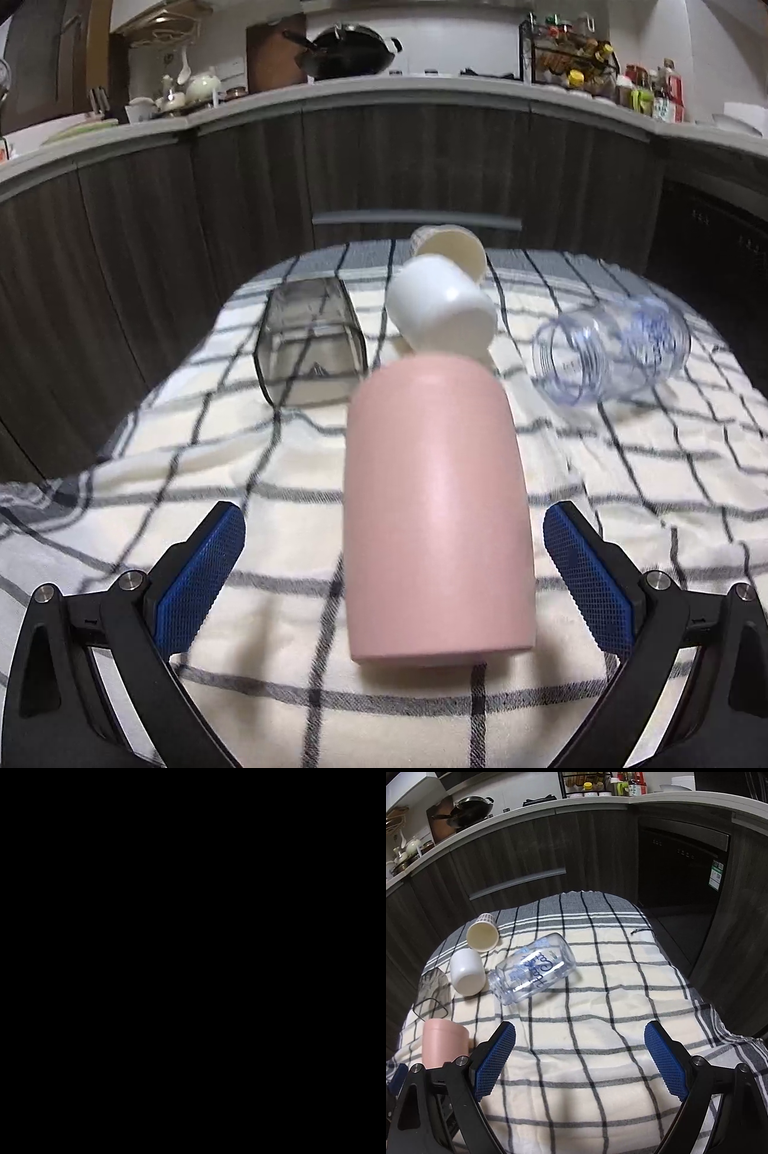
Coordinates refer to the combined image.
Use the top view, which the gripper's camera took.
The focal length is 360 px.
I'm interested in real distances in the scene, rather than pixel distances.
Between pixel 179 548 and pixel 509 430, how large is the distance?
114 millimetres

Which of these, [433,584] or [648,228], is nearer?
[433,584]

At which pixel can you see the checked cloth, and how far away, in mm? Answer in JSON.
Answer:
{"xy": [664, 474], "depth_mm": 168}

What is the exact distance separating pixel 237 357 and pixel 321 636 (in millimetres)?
224

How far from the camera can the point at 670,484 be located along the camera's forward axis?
0.529ft

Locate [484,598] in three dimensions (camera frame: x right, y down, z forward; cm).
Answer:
(2.6, 5.6, 8.0)

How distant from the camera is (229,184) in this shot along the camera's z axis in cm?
90.3

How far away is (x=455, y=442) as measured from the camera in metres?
0.110

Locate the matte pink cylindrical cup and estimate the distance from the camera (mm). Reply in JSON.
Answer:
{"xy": [437, 509], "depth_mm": 96}

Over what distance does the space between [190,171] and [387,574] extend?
1.211 meters

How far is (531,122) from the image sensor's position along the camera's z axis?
68.8 centimetres

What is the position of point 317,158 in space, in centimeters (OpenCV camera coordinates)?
(-18.3, -61.2, 84.0)

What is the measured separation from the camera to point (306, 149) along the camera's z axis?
2.704 ft

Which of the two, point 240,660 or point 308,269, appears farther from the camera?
point 308,269

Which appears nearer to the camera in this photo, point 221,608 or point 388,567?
point 388,567

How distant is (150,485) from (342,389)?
138 millimetres

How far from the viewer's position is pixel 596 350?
7.27 inches

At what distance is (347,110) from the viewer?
0.745 m

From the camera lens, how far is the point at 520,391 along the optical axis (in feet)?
0.759
